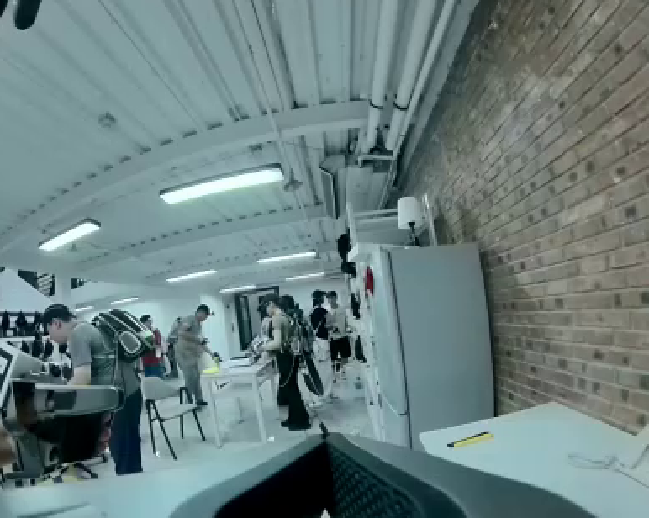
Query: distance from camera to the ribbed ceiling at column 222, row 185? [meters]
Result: 2.269
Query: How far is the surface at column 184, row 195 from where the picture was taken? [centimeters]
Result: 228.0
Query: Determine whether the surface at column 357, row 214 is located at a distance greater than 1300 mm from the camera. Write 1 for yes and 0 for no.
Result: 1
